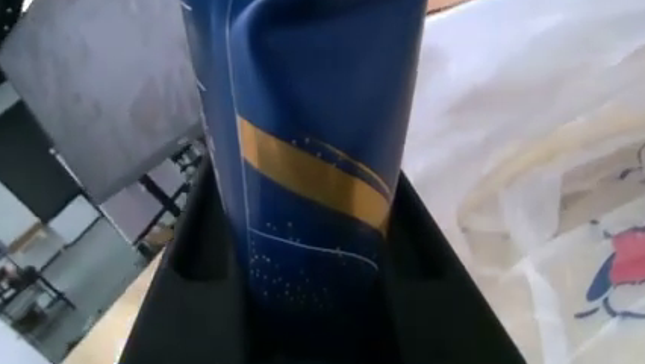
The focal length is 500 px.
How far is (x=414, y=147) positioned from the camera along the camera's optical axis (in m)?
0.239

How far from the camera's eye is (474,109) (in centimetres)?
25.0

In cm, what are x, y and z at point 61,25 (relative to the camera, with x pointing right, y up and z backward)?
(-35.1, 21.1, -61.6)

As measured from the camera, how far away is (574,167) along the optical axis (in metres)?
0.273

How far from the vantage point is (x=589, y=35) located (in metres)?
0.237

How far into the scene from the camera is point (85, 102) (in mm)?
658

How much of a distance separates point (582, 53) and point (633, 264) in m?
0.095

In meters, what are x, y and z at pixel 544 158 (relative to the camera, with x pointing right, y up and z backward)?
(0.114, 0.013, -0.276)

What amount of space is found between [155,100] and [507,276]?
47.9cm

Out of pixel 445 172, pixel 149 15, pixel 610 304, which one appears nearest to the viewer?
pixel 610 304

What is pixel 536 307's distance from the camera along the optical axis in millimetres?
233

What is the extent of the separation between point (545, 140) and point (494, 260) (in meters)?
0.068

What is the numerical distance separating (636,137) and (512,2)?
9.3 cm

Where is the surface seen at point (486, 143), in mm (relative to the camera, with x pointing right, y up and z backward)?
(82, 20, -262)

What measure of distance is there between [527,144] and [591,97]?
3.6 cm

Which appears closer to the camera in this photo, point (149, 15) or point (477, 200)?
point (477, 200)

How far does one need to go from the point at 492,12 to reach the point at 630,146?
3.80 inches

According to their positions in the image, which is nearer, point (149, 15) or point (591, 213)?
point (591, 213)

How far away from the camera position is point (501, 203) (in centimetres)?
27.8

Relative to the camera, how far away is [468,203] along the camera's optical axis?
27.9 centimetres

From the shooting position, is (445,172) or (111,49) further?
(111,49)

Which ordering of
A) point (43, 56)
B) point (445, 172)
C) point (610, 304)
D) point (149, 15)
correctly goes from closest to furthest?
point (610, 304), point (445, 172), point (149, 15), point (43, 56)

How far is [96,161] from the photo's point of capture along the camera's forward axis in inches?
27.71
